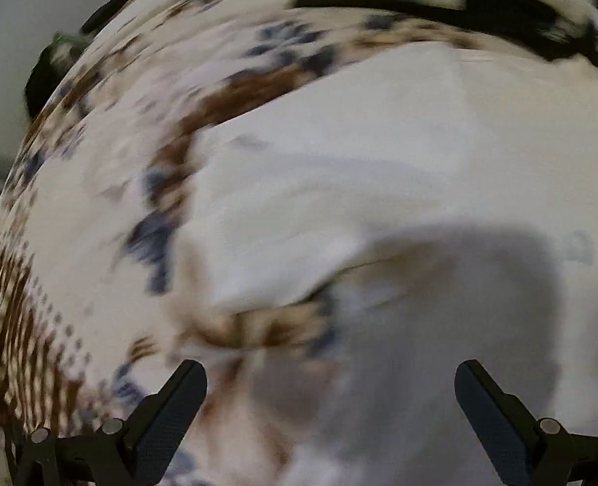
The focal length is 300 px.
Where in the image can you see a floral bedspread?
(95, 214)

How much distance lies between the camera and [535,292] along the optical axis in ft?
0.540

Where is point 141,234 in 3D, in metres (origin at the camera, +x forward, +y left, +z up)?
(0.270, 0.156, 0.011)

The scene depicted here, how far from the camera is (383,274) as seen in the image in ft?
0.605

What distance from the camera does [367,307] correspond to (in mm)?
180

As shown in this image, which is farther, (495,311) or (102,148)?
(102,148)

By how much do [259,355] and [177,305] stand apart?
87 mm

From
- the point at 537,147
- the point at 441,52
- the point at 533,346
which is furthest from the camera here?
the point at 441,52

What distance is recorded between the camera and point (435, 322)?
17.1 centimetres

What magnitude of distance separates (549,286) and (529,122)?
152 mm

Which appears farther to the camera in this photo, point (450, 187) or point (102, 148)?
point (102, 148)

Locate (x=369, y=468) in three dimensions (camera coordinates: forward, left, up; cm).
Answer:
(15.3, -4.3, -14.7)

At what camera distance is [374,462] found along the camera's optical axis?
0.154 metres

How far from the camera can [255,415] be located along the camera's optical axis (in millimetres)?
184

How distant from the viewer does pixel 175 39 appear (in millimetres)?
377

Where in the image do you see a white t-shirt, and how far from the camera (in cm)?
(425,160), 21.6 cm

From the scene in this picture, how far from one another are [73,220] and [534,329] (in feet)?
1.607

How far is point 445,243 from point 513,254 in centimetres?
5.5

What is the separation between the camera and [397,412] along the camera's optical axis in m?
0.159
